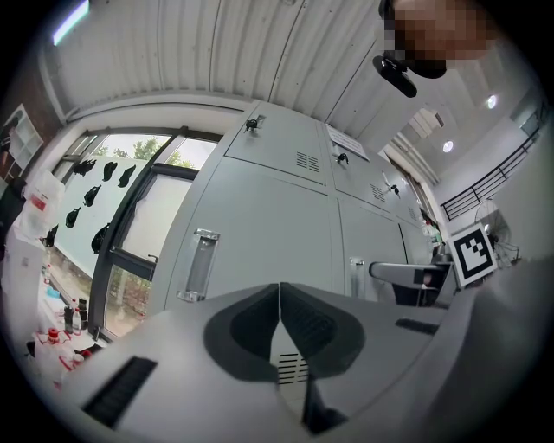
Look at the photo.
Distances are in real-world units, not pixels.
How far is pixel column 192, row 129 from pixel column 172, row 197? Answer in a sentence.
My estimate is 39.7 inches.
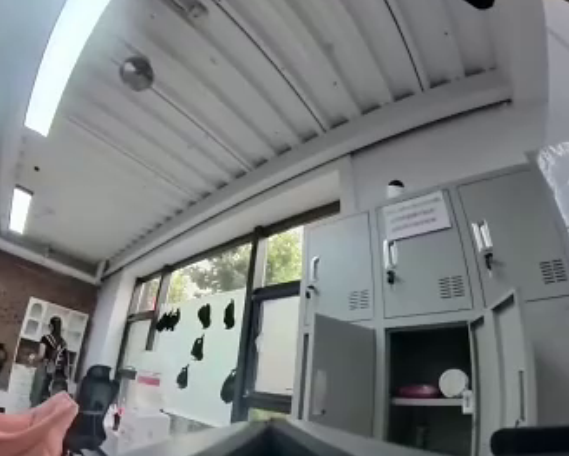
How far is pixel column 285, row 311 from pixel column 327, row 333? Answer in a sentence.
My estimate is 52.9 inches.
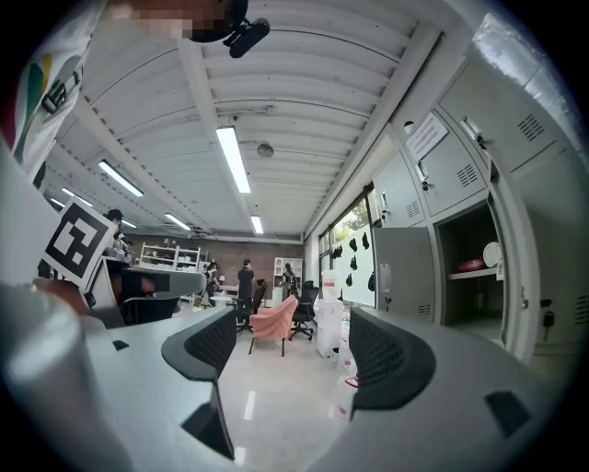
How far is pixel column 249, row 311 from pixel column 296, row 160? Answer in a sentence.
My estimate is 112.9 inches.
